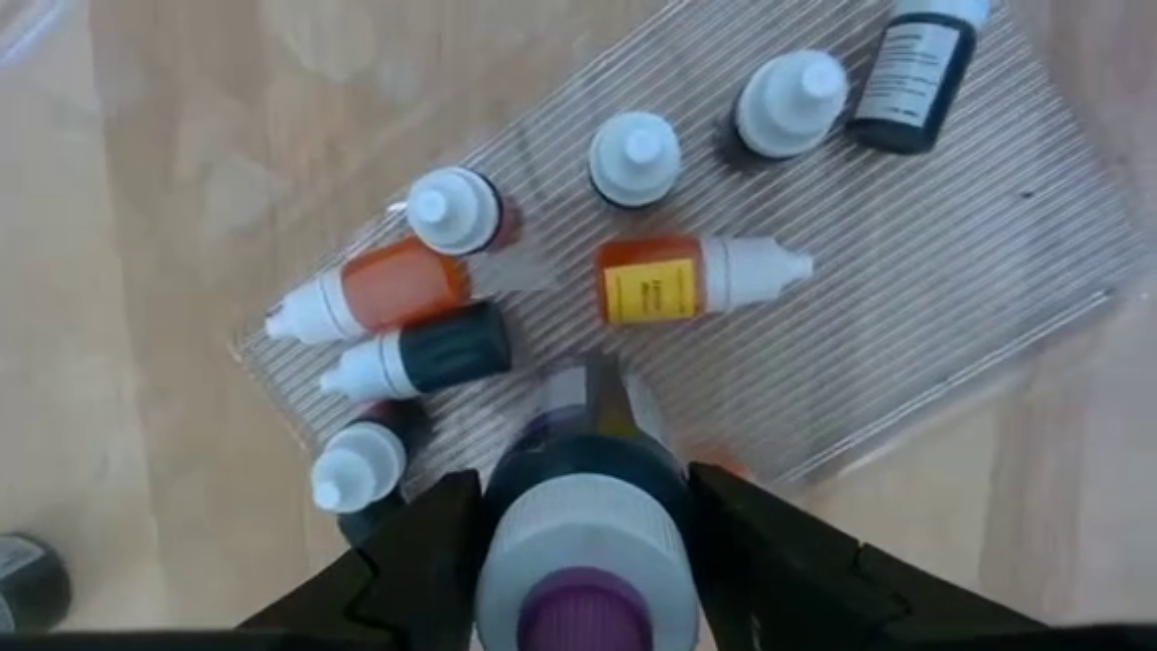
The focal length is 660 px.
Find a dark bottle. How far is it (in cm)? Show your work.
Location: (930, 37)
Edges: (877, 54), (960, 86)
Size in the image = √((960 − 877)² + (86 − 54)²) = 89 px
Physical size ≈ 1.8 cm
Depth = focal length × physical size / size in the image = 660 × 1.8 / 89 = 13.3 cm
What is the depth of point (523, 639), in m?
0.075
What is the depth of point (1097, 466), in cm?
16.4
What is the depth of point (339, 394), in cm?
18.1
